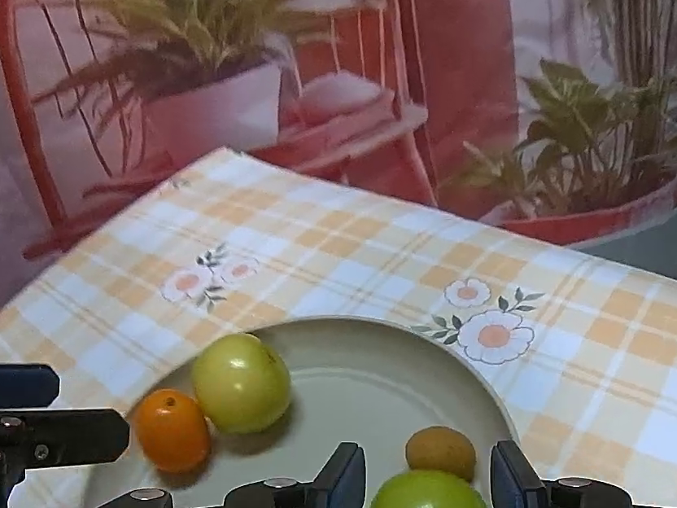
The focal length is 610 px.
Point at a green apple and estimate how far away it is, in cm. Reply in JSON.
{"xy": [241, 378], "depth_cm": 26.4}
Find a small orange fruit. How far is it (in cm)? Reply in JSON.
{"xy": [172, 433], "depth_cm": 25.3}
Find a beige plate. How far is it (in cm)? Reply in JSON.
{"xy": [367, 382], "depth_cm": 29.5}
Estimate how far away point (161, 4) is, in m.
0.471
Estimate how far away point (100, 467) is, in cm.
25.3
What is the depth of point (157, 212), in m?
0.478
